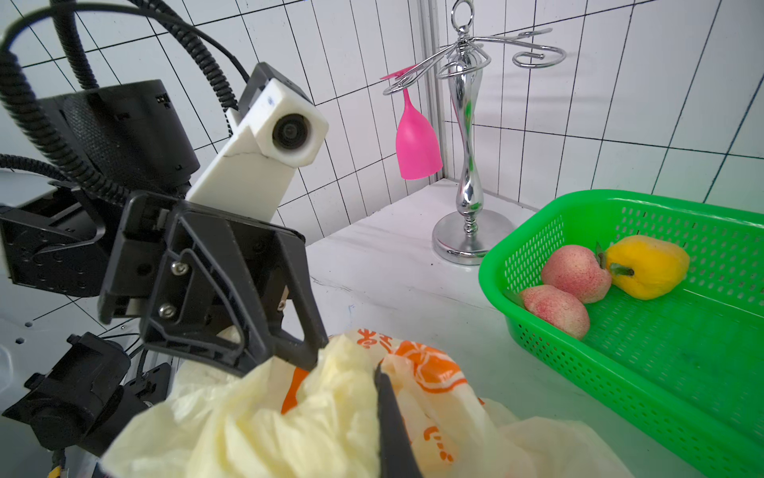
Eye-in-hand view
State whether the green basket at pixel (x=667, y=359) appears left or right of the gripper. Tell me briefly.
Confirmed: right.
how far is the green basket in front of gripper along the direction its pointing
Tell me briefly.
0.14m in the pointing direction.
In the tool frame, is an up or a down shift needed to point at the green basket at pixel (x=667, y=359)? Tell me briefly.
The gripper should go down.
